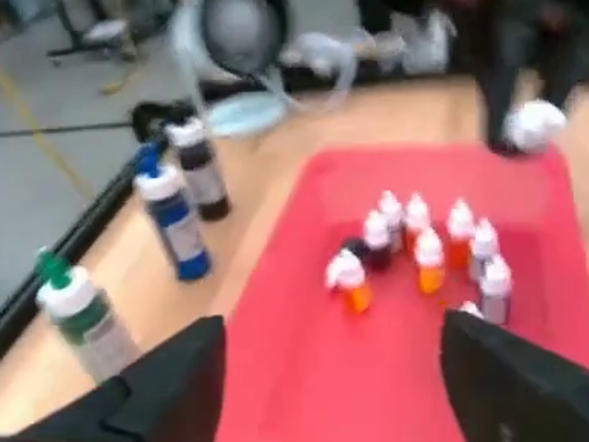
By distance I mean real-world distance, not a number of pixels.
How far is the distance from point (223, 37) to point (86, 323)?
35.7cm

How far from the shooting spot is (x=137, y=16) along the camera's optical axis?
386.7 cm

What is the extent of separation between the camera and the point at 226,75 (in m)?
0.553

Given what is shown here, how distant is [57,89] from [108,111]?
0.803m

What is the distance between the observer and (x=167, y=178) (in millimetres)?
367

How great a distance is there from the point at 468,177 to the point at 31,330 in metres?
0.369

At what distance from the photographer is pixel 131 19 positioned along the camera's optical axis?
3.869 metres

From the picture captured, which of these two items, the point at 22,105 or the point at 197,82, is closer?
the point at 197,82

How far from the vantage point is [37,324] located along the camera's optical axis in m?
0.402

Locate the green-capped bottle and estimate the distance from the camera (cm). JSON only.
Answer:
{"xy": [82, 309], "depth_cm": 28.5}

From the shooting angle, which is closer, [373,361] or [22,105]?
[373,361]

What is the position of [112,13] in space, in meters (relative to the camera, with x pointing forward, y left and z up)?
(3.820, 1.395, 1.593)

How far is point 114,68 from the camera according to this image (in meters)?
3.695

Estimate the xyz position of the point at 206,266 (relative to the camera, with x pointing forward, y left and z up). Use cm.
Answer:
(41.4, 7.4, -3.8)

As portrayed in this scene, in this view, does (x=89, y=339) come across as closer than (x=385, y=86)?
Yes

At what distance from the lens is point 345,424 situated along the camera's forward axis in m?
0.285

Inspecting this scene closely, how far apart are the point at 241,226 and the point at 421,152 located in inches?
6.99

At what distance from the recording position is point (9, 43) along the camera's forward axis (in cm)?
493.1
